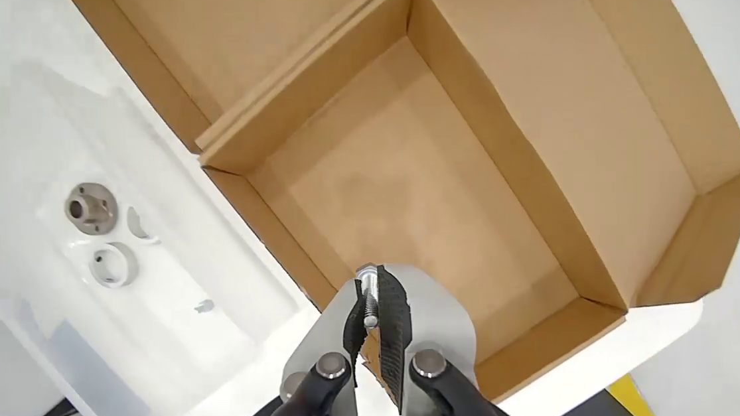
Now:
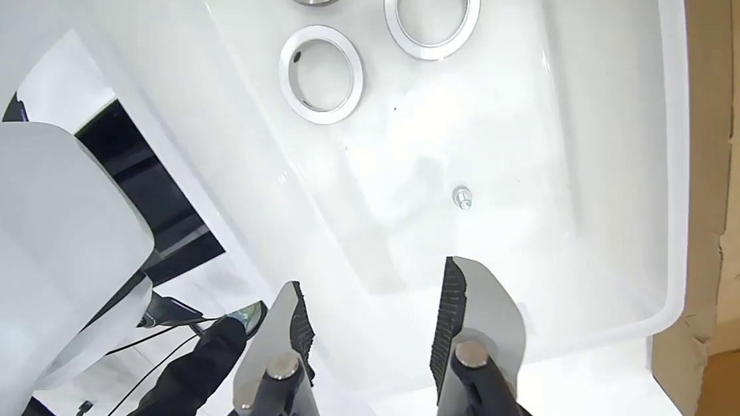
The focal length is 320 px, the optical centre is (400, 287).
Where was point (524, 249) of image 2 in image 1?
[265, 328]
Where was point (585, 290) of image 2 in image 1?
hidden
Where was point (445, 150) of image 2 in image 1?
[187, 282]
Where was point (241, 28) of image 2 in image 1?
[73, 251]
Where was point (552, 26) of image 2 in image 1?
[209, 206]
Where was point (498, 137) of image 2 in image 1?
[211, 266]
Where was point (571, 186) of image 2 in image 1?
[268, 280]
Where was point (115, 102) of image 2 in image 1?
hidden
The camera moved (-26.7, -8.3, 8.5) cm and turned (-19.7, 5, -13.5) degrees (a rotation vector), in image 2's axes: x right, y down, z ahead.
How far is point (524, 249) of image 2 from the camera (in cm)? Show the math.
Match in image 1: (265, 328)
Lens distortion: small
Corrected for the turn = (265, 328) rotated by (19.7, -5, 13.5) degrees = (233, 178)
Parallax in x = 233 − 524 = -291 px
Pixels from centre = 233 − 400 = -167 px
Depth = (focal length × move right − pixels from centre × move ahead) ÷ parallax = (320 × (-26.7) − (-167) × 8.5) ÷ (-291) = (-8544 − (-1419.5)) ÷ (-291) = -7124.5 ÷ (-291) = 24.5 cm
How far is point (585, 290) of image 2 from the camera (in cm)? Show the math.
Match in image 1: hidden, so can't triangulate
Depth by eye ≈ 26.1 cm
